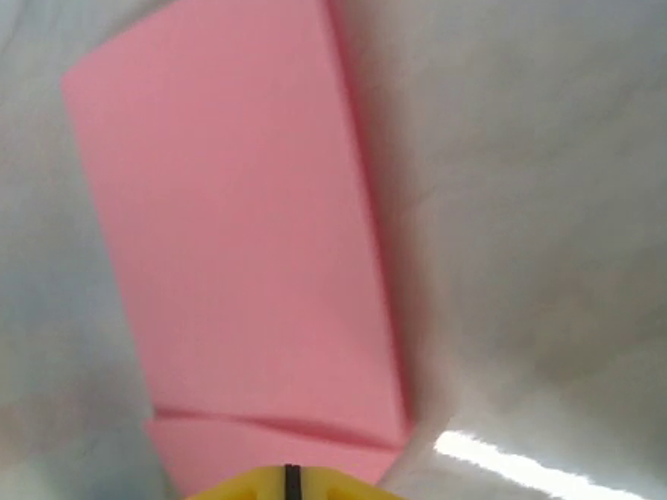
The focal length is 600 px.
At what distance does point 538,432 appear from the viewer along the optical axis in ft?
0.349

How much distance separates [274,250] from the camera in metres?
0.134

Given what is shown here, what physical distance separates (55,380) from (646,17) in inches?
9.00

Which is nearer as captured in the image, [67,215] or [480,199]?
[480,199]

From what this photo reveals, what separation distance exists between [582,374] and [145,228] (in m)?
0.113

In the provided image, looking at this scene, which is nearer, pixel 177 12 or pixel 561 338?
pixel 561 338

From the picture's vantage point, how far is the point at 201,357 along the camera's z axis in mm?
158

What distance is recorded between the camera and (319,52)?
0.383 feet

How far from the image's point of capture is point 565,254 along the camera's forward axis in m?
0.098

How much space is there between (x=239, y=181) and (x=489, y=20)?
0.063 meters

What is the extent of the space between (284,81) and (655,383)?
0.085 meters

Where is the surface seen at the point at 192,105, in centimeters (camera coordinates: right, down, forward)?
(-3.3, -3.4, 13.8)

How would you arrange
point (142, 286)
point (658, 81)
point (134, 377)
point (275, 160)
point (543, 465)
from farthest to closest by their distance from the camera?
point (134, 377), point (142, 286), point (275, 160), point (543, 465), point (658, 81)

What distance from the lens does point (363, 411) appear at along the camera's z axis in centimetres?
12.6

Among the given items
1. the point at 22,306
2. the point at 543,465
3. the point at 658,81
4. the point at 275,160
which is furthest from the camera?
the point at 22,306

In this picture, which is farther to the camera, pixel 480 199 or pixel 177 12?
pixel 177 12

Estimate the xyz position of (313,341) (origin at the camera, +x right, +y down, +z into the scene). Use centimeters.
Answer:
(-0.5, 2.0, 13.1)

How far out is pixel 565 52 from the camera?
0.305 ft

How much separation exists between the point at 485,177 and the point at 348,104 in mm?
31

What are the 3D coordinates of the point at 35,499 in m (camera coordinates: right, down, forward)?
(-0.143, 0.120, 0.271)

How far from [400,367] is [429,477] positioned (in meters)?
0.024

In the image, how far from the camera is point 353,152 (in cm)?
11.7

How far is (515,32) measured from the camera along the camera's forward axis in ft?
0.318
